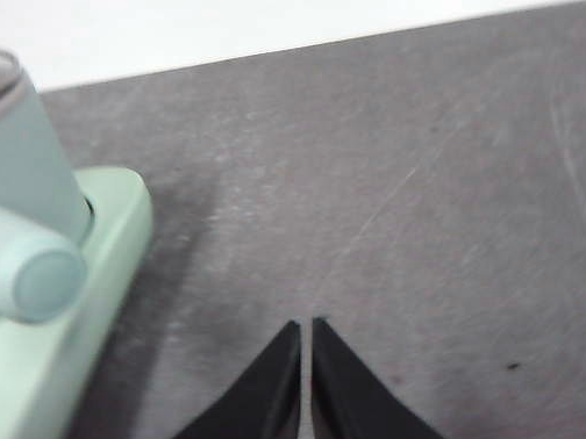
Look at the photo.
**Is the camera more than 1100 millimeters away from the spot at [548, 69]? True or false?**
False

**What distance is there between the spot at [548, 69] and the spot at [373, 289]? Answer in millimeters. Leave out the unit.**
324

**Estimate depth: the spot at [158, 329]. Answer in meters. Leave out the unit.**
0.307

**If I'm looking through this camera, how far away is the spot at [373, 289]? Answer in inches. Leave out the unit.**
11.7

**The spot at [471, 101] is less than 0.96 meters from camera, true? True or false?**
True

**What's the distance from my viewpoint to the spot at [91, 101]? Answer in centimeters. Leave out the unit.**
67.3

